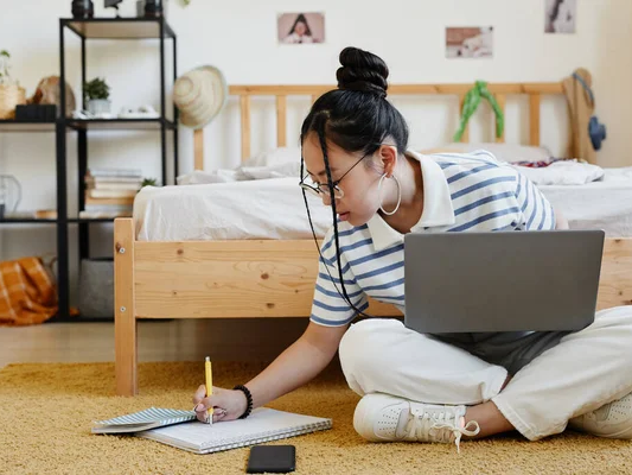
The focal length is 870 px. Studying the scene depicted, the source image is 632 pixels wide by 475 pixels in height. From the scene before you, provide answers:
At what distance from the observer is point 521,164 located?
2368 mm

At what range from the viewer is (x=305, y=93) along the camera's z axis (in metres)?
3.44

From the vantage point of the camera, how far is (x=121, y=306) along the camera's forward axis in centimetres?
178

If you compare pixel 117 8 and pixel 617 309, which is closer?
pixel 617 309

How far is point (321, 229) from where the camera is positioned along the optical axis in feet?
6.20

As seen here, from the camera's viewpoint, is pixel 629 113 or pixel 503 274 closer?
pixel 503 274

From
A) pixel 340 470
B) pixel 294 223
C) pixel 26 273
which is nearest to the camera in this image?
pixel 340 470

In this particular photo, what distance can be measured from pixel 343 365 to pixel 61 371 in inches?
39.5

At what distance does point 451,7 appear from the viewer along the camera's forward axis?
11.3ft

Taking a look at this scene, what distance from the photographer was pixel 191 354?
2.42 metres

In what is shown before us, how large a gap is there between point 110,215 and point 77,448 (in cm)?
199

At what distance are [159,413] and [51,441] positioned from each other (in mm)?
173

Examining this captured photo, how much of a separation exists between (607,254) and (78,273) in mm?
2235

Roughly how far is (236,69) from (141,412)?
229cm

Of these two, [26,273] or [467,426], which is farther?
[26,273]

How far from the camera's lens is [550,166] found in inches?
86.0

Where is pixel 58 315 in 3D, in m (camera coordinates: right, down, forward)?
(-0.96, 0.29, 3.24)

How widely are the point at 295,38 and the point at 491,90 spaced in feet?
2.65

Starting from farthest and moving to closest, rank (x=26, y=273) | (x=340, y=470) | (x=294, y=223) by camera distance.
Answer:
(x=26, y=273) > (x=294, y=223) > (x=340, y=470)

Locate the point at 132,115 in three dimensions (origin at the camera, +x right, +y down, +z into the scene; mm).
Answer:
(-682, -451, 3217)

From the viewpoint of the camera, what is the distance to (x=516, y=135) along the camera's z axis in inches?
137

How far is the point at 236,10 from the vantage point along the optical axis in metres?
3.49

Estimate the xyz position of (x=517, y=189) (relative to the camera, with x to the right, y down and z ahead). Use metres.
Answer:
(0.32, -0.08, 1.39)
